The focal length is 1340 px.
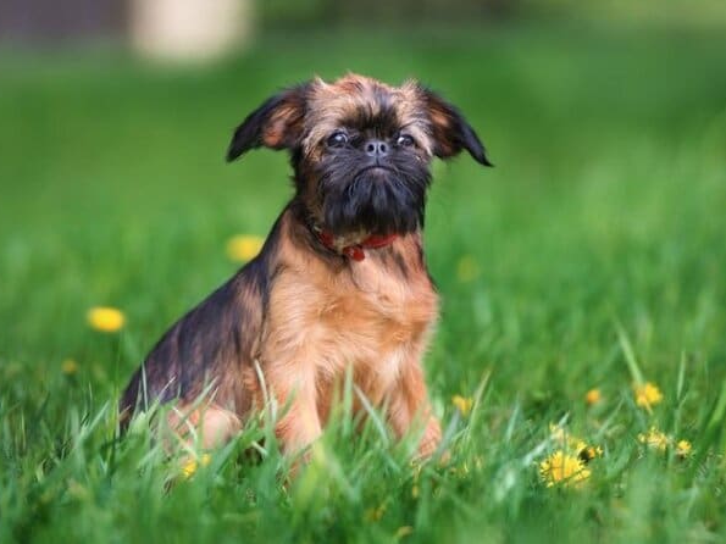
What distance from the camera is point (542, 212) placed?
7167mm

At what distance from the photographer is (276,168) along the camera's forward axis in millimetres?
10812

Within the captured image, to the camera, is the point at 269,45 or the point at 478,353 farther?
the point at 269,45

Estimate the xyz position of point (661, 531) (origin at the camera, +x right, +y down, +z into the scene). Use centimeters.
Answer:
(60, 52, 267)

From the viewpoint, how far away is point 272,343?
11.6ft

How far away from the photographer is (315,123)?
11.7ft

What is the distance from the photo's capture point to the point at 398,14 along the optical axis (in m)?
25.4

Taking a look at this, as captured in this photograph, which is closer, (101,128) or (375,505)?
(375,505)

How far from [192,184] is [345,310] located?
7.14 m

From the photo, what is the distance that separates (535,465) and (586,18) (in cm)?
2365

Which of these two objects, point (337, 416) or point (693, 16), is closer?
point (337, 416)

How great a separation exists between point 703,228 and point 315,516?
3897mm

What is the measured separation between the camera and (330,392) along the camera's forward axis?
3.69 metres

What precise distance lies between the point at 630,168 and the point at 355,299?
16.0 feet

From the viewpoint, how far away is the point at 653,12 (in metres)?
26.3

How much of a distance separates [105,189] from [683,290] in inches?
224

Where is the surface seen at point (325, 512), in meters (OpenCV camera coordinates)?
(-0.08, 0.51, 2.84)

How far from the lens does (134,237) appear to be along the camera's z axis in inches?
263

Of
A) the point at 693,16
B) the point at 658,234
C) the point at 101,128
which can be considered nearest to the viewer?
the point at 658,234

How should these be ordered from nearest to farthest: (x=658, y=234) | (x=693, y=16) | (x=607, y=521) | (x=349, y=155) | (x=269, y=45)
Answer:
(x=607, y=521) < (x=349, y=155) < (x=658, y=234) < (x=269, y=45) < (x=693, y=16)

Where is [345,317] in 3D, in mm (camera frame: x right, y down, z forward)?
(-45, 122, 3574)

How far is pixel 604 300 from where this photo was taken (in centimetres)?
510

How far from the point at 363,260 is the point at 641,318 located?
4.98 ft
